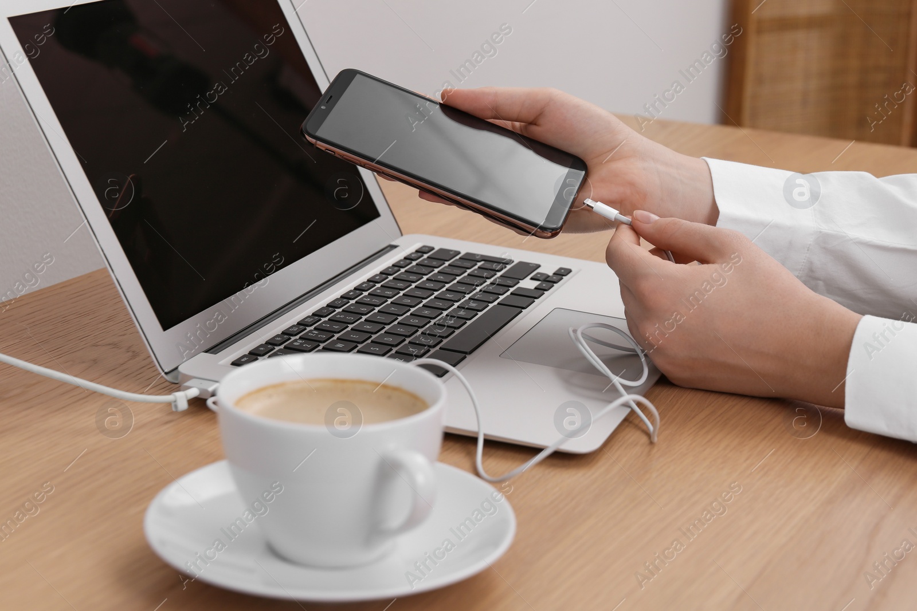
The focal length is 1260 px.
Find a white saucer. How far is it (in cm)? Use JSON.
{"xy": [283, 579], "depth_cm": 47.9}
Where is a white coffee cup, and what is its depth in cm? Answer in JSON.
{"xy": [334, 461], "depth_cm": 46.4}
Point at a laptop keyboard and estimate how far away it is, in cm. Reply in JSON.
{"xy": [418, 308], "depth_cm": 70.6}
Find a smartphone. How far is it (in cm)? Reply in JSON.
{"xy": [446, 154], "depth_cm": 68.2}
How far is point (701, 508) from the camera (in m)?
0.548
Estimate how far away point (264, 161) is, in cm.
73.2
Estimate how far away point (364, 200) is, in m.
0.797
